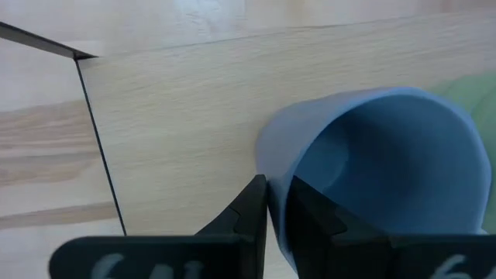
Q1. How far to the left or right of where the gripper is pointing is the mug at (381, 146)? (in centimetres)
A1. right 6.7 centimetres

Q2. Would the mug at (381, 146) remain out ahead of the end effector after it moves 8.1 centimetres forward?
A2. no

